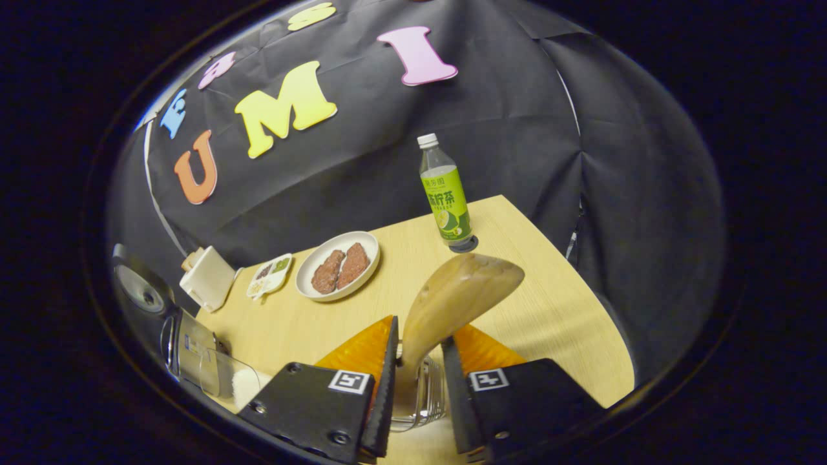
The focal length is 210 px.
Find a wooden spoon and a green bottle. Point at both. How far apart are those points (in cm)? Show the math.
Wooden spoon: pixel (452, 303), depth ≈ 7.4 cm
Green bottle: pixel (444, 194), depth ≈ 29.6 cm
Gap in the image plane ≈ 10.4 cm
Depth gap = 29.6 − 7.4 = 22.2 cm
Distance = √(gap in the image plane² + depth gap²) = √(10.4² + 22.2²) = 24.5 cm
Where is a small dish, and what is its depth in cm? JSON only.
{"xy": [270, 274], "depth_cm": 45.9}
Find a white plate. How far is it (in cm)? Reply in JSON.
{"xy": [337, 265], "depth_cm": 41.0}
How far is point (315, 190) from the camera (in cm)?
57.5
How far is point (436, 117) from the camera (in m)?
0.482
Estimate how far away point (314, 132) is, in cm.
48.5
